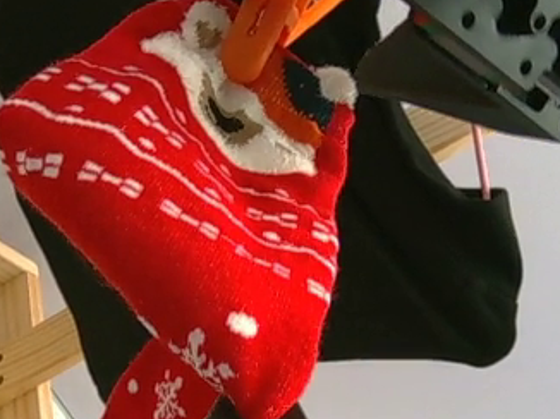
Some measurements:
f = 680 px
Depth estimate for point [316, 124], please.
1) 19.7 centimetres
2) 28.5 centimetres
1
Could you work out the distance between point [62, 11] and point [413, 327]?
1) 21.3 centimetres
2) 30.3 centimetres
2
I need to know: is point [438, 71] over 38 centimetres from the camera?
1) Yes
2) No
2
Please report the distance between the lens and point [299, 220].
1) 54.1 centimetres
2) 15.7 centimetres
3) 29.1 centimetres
2
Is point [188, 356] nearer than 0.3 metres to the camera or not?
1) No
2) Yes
2
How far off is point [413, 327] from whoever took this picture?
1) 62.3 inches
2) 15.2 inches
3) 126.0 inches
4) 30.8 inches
2
